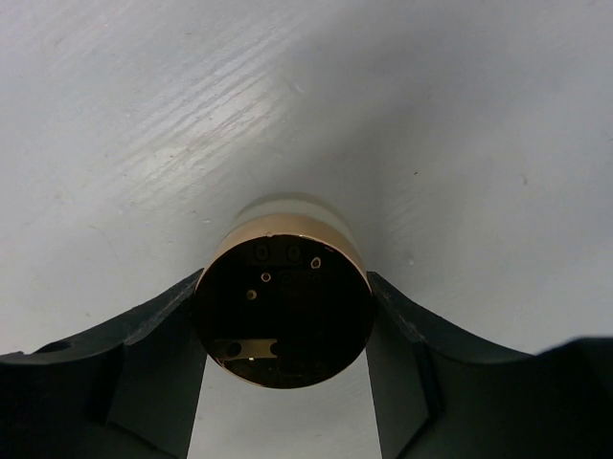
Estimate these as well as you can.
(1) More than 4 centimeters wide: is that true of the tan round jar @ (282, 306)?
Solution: yes
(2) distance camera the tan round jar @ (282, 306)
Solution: roughly 11.5 centimeters
